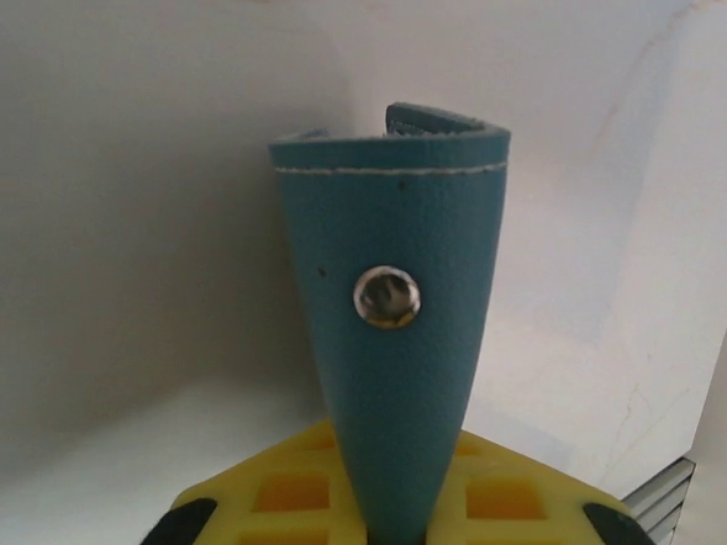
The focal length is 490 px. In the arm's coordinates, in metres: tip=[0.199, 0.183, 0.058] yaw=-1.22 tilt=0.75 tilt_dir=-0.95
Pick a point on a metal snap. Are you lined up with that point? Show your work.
Metal snap: pixel (386, 296)
Spot straight below the gripper: (287, 371)
Gap right in the image ≈ -0.023 m, ignoring height (the point only appears right of the landing spot because of the viewpoint)
Gap up in the image ≈ 0.042 m
Image right, in the arm's axes = (cos(yaw), sin(yaw)) = (cos(-1.22), sin(-1.22)) = (0.344, -0.939)
Image up, in the arm's axes = (-sin(yaw), cos(yaw)) = (0.939, 0.344)
Move = gap right · image right + gap up · image up = -0.023 · (0.344, -0.939) + 0.042 · (0.939, 0.344) = (0.032, 0.036) m
New position = tip + move = (0.199, 0.183) + (0.032, 0.036) = (0.231, 0.219) m
Length of the move = √(0.032² + 0.036²) = 0.048 m
Lined up (within 0.02 m)? 0.048 ≥ 0.02, so no
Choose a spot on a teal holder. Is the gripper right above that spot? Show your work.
Teal holder: pixel (389, 350)
Spot straight below the gripper: (287, 371)
Gap right in the image ≈ -0.022 m, ignoring height (the point only appears right of the landing spot because of the viewpoint)
Gap up in the image ≈ 0.036 m
Image right, in the arm's axes = (cos(yaw), sin(yaw)) = (cos(-1.22), sin(-1.22)) = (0.344, -0.939)
Image up, in the arm's axes = (-sin(yaw), cos(yaw)) = (0.939, 0.344)
Move = gap right · image right + gap up · image up = -0.022 · (0.344, -0.939) + 0.036 · (0.939, 0.344) = (0.026, 0.033) m
New position = tip + move = (0.199, 0.183) + (0.026, 0.033) = (0.225, 0.216) m
Length of the move = √(0.026² + 0.033²) = 0.042 m
Lined up (within 0.02 m)? 0.042 ≥ 0.02, so no
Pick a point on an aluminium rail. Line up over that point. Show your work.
Aluminium rail: pixel (660, 498)
Spot straight below the gripper: (287, 371)
Gap right in the image ≈ 0.354 m
Gap up in the image ≈ -0.246 m
Image right, in the arm's axes = (cos(yaw), sin(yaw)) = (cos(-1.22), sin(-1.22)) = (0.344, -0.939)
Image up, in the arm's axes = (-sin(yaw), cos(yaw)) = (0.939, 0.344)
Move = gap right · image right + gap up · image up = 0.354 · (0.344, -0.939) + (-0.246) · (0.939, 0.344) = (-0.109, -0.417) m
New position = tip + move = (0.199, 0.183) + (-0.109, -0.417) = (0.090, -0.234) m
Length of the move = √((-0.109)² + (-0.417)²) = 0.431 m
Lined up to begin with (within 0.02 m)? 0.431 ≥ 0.02, so no
